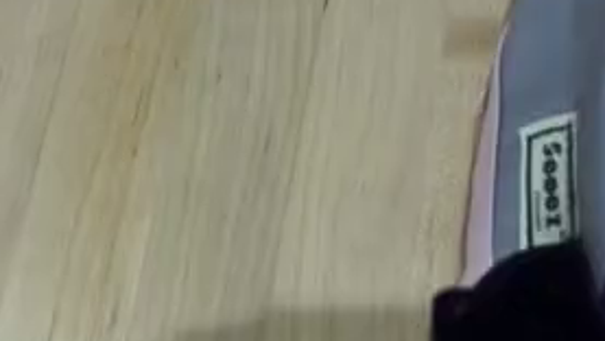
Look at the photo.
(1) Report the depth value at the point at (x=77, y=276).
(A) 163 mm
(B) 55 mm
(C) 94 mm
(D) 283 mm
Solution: D
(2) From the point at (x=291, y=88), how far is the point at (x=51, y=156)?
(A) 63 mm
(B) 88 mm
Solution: B
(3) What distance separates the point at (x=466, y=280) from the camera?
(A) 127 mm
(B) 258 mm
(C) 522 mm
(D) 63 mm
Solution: B
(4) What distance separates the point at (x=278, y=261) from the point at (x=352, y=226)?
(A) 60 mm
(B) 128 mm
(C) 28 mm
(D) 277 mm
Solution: C
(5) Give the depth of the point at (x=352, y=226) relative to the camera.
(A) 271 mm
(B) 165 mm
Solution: A
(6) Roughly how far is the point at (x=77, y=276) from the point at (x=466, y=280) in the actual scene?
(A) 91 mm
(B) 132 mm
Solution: B
